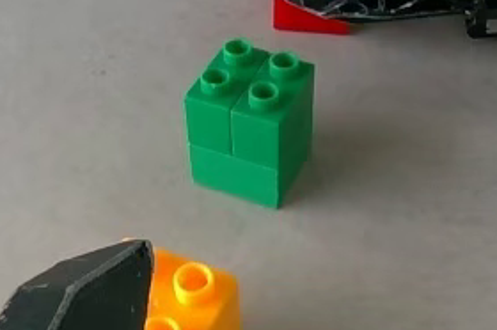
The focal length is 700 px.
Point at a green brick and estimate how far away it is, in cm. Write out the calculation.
Location: (210, 102)
Edge pixels: (199, 144), (240, 40)
Size in the image = √((240 − 199)² + (144 − 40)²) = 112 px
Physical size ≈ 3.6 cm
Depth = focal length × physical size / size in the image = 700 × 3.6 / 112 = 22.5 cm
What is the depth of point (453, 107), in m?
0.26
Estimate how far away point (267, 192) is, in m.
0.22
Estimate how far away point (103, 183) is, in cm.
23.3
